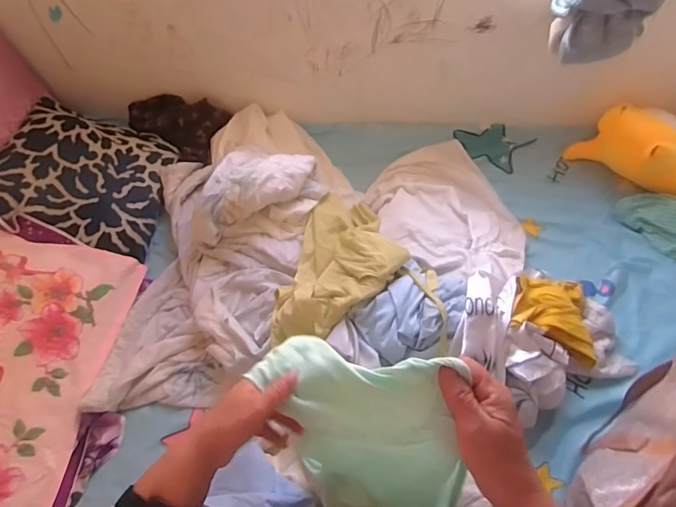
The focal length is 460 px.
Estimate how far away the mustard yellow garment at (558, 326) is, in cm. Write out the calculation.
Edges: (577, 283), (577, 363)
Actual size ≈ 16.3 cm
Size in the image = 363 - 283 = 80 px
Distance from the camera = focal length × actual size / size in the image = 460 × 16.3 / 80 = 93.7 cm
